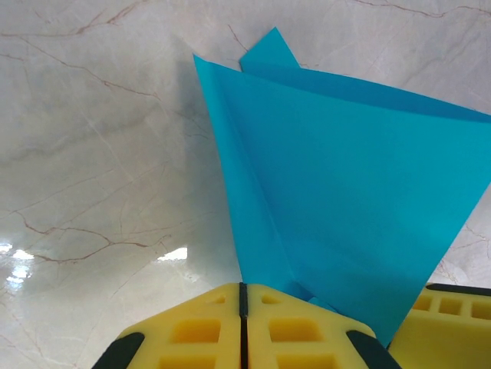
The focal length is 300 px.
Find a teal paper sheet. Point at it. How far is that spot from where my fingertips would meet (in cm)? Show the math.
Where the fingertips would meet: at (243, 299), depth ~ 9.3 cm
Teal paper sheet: at (355, 177), depth ~ 9.1 cm
Forward = object depth - fingertip depth = 9.1 - 9.3 = -0.2 cm
Right of the fingertips ~ 3.4 cm
Down from the fingertips ~ -3.8 cm
Straight-line distance = sqrt(forward**2 + right**2 + down**2) = sqrt((-0.2)**2 + 3.4**2 + (-3.8)**2) = 5.1 cm
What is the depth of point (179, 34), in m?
0.09
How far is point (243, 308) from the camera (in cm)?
7.5
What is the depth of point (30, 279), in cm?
9.2
